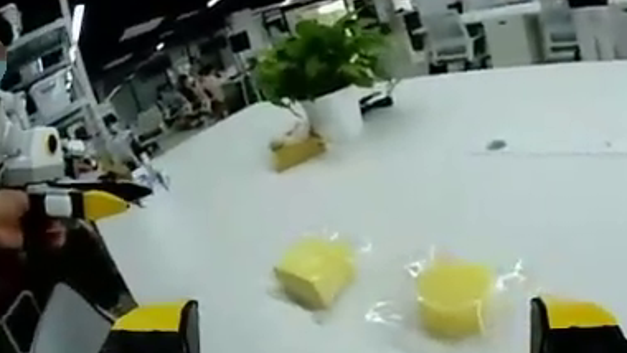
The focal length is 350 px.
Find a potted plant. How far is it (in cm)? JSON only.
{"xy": [315, 70], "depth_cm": 78.6}
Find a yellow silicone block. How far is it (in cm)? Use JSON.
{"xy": [315, 271], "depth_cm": 38.9}
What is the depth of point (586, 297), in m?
0.268
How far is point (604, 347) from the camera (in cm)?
6.5
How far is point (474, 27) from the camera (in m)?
3.188
